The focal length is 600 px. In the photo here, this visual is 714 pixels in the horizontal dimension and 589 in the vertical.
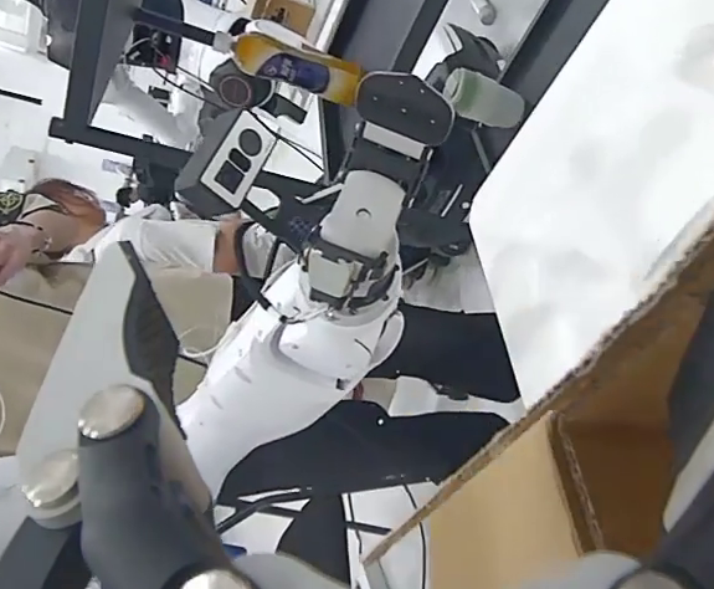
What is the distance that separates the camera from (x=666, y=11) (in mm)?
431

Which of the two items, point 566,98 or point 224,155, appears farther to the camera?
point 566,98

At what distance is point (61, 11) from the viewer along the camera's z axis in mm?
1371

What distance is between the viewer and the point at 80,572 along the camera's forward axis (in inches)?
3.63

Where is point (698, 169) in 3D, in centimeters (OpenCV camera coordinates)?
(24.2, -7.9, 39.0)

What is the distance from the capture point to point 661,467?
0.263 metres

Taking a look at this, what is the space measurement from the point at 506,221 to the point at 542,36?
1.710ft

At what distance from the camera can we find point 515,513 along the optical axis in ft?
0.926

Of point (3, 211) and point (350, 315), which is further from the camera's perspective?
point (3, 211)

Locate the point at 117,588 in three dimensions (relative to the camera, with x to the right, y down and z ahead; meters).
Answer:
(-0.025, 0.031, 0.076)

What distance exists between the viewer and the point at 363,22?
0.878 m

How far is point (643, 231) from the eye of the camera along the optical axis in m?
0.431

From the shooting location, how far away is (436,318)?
1.053m

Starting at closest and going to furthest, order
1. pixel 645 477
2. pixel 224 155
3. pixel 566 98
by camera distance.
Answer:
pixel 645 477, pixel 224 155, pixel 566 98

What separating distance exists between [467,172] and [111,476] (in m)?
1.306

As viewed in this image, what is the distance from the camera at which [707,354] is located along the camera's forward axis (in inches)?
3.31

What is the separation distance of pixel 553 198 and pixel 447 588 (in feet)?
1.089

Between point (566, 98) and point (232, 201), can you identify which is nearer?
point (232, 201)

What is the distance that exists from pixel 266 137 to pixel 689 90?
312 millimetres

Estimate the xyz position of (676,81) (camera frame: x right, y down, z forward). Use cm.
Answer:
(24.5, -15.5, 41.5)

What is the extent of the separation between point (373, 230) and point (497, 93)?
65.9 cm

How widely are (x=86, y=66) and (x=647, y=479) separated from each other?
2.214 feet

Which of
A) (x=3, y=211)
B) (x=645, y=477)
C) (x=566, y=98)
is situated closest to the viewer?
(x=645, y=477)
